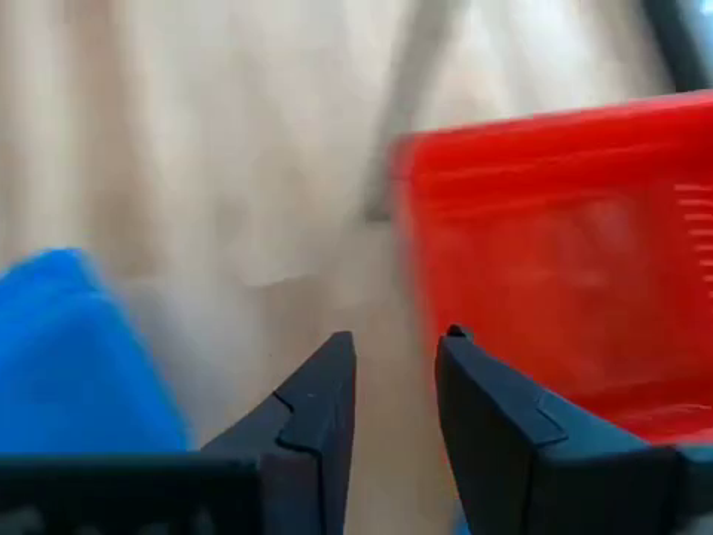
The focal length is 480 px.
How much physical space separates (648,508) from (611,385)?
25.1 cm

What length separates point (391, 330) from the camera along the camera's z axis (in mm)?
265

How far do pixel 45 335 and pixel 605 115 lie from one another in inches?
11.68

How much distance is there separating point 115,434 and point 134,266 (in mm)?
87

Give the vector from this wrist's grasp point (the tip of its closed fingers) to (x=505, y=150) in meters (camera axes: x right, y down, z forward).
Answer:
(0.063, -0.076, 0.126)

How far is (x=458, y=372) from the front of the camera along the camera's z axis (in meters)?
0.087

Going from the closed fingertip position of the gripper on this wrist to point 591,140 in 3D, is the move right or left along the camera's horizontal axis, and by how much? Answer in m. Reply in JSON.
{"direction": "right", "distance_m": 0.107}

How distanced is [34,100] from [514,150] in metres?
0.266

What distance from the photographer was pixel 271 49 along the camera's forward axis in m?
0.290

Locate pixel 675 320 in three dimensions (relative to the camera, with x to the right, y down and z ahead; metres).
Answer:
(0.179, 0.030, 0.270)

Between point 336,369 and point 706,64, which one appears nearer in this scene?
point 336,369

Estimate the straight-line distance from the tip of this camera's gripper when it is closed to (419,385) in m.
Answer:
0.161

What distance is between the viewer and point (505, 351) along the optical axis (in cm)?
26.0

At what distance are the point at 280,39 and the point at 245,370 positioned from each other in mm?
197

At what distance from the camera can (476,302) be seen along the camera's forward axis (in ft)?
0.866

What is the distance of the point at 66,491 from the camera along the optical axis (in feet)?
0.113

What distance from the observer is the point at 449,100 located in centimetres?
29.4

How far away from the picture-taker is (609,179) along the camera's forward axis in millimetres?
272

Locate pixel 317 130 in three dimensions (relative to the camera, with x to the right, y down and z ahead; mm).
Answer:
(-23, -80, 282)

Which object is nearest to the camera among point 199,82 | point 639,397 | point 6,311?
point 6,311

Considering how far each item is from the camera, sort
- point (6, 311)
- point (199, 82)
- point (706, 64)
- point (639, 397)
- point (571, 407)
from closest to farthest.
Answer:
point (571, 407) → point (6, 311) → point (639, 397) → point (199, 82) → point (706, 64)

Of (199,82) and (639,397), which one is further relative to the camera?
(199,82)

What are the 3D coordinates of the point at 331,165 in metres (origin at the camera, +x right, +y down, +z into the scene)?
(-0.014, -0.059, 0.279)

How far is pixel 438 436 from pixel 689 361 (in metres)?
0.146

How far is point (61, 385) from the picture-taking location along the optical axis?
24.1 centimetres

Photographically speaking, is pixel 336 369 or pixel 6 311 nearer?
pixel 336 369

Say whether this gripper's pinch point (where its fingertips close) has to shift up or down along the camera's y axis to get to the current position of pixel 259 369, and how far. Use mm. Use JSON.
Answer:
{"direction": "down", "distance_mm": 35}
